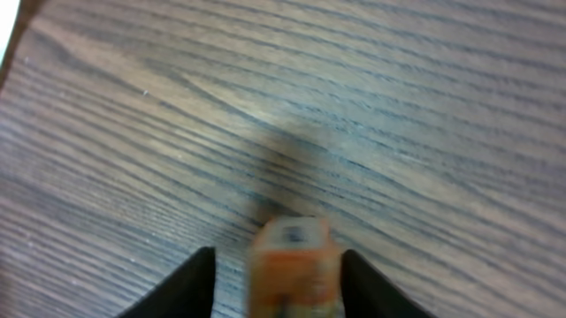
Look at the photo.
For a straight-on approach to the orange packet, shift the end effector 0.5 cm to the right and 1.2 cm up.
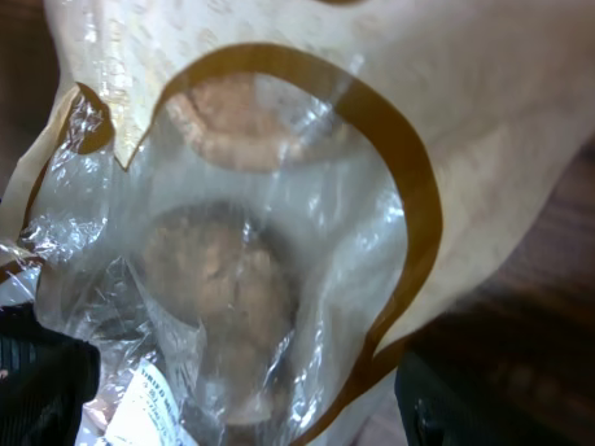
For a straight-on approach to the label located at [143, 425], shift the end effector 2.9 cm to the left and 3.4 cm down.
